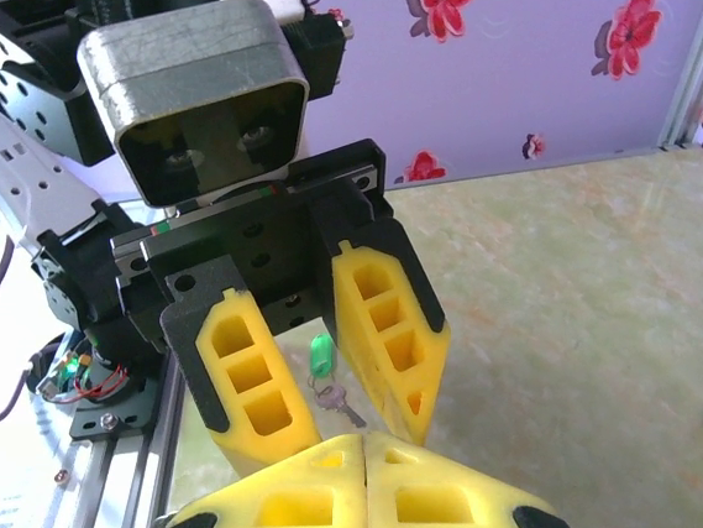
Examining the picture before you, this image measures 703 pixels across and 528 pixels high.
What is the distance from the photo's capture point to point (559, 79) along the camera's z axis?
2.271ft

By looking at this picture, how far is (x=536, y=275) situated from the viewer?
0.510 m

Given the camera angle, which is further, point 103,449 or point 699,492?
point 103,449

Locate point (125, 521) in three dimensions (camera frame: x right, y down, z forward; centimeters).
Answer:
(-16.6, 18.9, 34.9)

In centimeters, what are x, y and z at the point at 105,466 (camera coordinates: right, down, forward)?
(-19.8, 16.3, 38.4)

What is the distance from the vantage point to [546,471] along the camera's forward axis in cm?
34.8

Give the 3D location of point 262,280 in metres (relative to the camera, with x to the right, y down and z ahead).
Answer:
(-0.032, 0.006, 0.173)

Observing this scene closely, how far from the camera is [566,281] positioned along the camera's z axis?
499 millimetres

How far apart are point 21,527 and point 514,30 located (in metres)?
0.744

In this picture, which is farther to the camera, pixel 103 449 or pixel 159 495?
pixel 103 449

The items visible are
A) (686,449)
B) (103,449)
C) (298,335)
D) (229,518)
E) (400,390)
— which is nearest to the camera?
(229,518)

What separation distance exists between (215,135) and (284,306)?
0.091m

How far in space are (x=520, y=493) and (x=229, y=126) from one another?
3.60 inches

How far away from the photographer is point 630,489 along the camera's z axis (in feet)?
1.091

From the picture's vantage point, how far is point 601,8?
0.637m

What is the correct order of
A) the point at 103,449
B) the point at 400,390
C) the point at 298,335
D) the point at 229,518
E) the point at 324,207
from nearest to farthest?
the point at 229,518 → the point at 400,390 → the point at 324,207 → the point at 103,449 → the point at 298,335

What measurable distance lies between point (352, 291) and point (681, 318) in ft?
1.428

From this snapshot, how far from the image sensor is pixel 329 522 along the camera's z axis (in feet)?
0.235

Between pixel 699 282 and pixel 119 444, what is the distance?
0.569 metres

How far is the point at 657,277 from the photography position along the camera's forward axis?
492mm

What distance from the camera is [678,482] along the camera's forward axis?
33.3 cm

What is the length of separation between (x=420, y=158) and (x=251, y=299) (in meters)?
0.643

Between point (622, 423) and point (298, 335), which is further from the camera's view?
point (298, 335)
